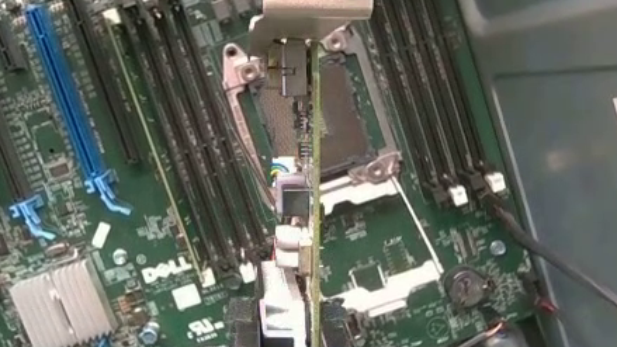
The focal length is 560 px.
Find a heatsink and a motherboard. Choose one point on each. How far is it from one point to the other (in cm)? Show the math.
Heatsink: at (63, 311), depth: about 29.0 cm
Motherboard: at (76, 128), depth: about 28.2 cm
Difference across the image: about 9.6 cm
Depth difference = 29.0 - 28.2 = 0.8 cm
Total distance = sqrt(difference across the image^2 + depth difference^2) = sqrt(9.6^2 + 0.8^2) = 9.6 cm
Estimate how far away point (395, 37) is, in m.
0.287
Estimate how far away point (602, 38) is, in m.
0.193
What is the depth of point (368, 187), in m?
0.287
